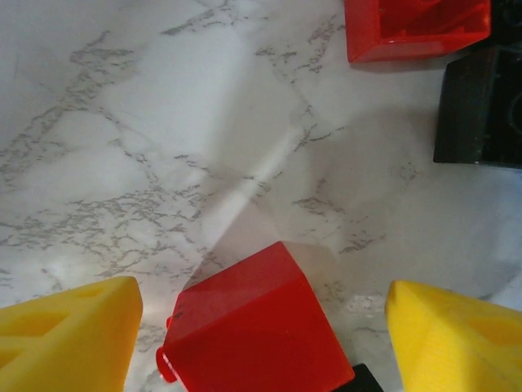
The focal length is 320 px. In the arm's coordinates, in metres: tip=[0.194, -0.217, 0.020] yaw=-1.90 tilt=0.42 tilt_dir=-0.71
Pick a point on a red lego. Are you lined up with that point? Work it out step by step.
Red lego: pixel (250, 330)
Spot straight below the gripper: (263, 294)
Gap right in the image ≈ -0.005 m
Gap up in the image ≈ 0.000 m
Image right, in the arm's axes = (cos(yaw), sin(yaw)) = (cos(-1.90), sin(-1.90)) = (-0.323, -0.946)
Image up, in the arm's axes = (-sin(yaw), cos(yaw)) = (0.946, -0.323)
Move = gap right × image right + gap up × image up = -0.005 × (-0.323, -0.946) + 0.000 × (0.946, -0.323) = (0.002, 0.005) m
Target = tip + move = (0.194, -0.217) + (0.002, 0.005) = (0.196, -0.212) m
Length of the move = √(0.002² + 0.005²) = 0.005 m
Lined up (within 0.02 m)? 0.005 < 0.02, so yes
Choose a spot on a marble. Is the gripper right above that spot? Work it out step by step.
Marble: pixel (214, 131)
Spot straight below the gripper: (263, 294)
Gap right in the image ≈ -0.013 m
Gap up in the image ≈ 0.048 m
Image right, in the arm's axes = (cos(yaw), sin(yaw)) = (cos(-1.90), sin(-1.90)) = (-0.323, -0.946)
Image up, in the arm's axes = (-sin(yaw), cos(yaw)) = (0.946, -0.323)
Move = gap right × image right + gap up × image up = -0.013 × (-0.323, -0.946) + 0.048 × (0.946, -0.323) = (0.050, -0.003) m
Target = tip + move = (0.194, -0.217) + (0.050, -0.003) = (0.244, -0.220) m
Length of the move = √(0.050² + (-0.003)²) = 0.050 m
Lined up (within 0.02 m)? 0.050 ≥ 0.02, so no
